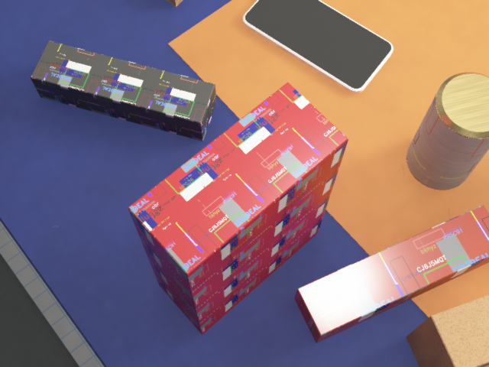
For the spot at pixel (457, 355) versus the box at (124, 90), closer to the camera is the spot at pixel (457, 355).
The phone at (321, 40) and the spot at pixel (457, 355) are 37 centimeters apart.
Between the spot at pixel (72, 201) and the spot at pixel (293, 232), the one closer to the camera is the spot at pixel (293, 232).
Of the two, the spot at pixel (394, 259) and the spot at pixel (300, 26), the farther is the spot at pixel (300, 26).
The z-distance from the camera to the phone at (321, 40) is 75 centimeters.
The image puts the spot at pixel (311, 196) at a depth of 54 centimeters.
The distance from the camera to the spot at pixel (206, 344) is 63 centimeters.
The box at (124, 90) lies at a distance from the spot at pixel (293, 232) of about 23 centimeters.
